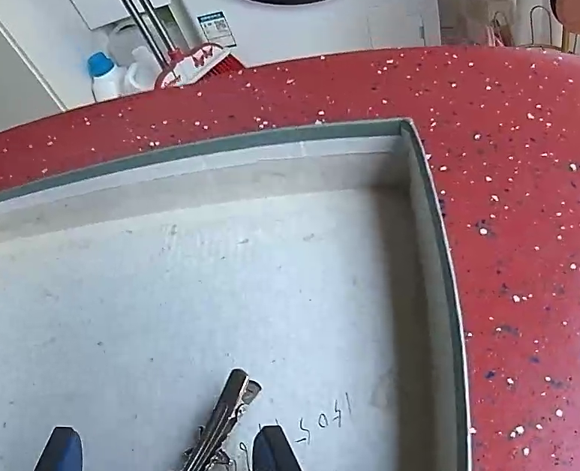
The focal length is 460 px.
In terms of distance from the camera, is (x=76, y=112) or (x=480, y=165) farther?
(x=76, y=112)

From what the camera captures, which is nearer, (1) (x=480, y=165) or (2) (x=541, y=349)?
(2) (x=541, y=349)

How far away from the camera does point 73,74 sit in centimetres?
98.3

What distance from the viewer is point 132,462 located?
140 millimetres

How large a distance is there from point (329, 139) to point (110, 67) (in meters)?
1.040

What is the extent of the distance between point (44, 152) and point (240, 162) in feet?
0.575

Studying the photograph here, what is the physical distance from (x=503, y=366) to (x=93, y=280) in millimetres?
174

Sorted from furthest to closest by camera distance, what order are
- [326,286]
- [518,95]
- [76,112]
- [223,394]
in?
[76,112]
[518,95]
[326,286]
[223,394]

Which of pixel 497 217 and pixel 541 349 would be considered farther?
pixel 497 217

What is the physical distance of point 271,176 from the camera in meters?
0.193

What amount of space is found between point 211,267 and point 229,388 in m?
0.059

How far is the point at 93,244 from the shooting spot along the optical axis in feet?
0.683

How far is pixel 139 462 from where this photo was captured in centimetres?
14.0

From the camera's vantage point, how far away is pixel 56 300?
0.631 feet

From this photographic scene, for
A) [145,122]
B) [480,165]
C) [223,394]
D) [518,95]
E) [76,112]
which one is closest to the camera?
[223,394]

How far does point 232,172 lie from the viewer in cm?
19.2

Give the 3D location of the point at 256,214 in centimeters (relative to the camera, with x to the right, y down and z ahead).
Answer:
(-1.4, -0.9, 19.8)

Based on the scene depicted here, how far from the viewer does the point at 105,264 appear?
199mm

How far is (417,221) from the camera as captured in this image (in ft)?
0.558

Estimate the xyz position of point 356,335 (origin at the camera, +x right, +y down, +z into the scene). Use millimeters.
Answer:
(24, 33, 157)

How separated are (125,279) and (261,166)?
2.99 inches

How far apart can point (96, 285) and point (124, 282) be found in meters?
0.014

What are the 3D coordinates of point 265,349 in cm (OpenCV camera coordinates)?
(-0.8, 4.0, 15.9)
